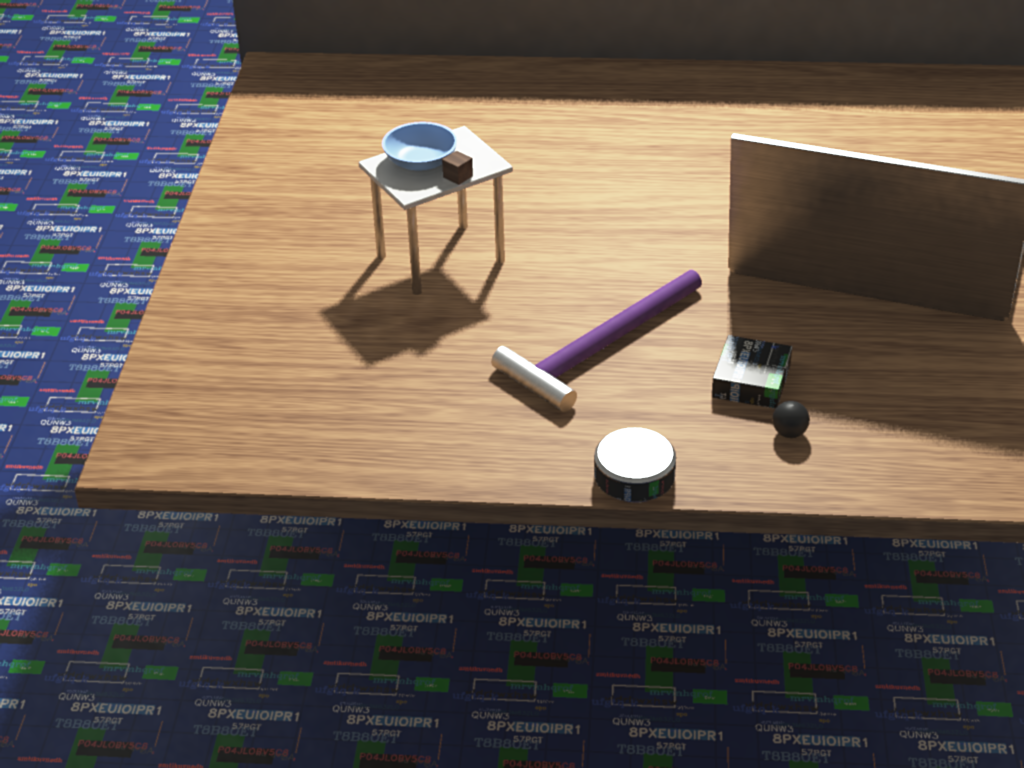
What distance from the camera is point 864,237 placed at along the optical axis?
2018 millimetres

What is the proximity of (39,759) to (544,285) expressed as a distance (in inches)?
37.31

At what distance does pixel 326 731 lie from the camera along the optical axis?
2392 millimetres

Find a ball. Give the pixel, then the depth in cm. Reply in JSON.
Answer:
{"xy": [791, 419], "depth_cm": 186.9}

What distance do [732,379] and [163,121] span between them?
2038 millimetres

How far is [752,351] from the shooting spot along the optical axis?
1.967m

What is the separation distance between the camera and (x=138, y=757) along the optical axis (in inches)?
93.11

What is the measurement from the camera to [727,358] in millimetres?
1958

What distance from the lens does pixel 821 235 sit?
6.684 feet

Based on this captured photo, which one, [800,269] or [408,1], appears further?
[408,1]

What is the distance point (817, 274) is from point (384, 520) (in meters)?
0.902

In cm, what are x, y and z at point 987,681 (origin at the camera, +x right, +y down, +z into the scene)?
(65.5, 41.0, 243.4)

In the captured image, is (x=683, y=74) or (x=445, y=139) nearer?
(x=445, y=139)

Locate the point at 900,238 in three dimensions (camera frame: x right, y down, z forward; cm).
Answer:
(44.0, -16.5, 200.1)

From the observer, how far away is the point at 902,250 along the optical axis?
201.4 cm

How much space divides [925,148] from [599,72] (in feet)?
1.564

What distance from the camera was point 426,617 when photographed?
8.368 ft

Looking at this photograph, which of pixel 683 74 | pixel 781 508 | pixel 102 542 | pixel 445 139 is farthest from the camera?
pixel 102 542

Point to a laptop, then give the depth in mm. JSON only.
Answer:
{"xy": [875, 226], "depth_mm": 2000}
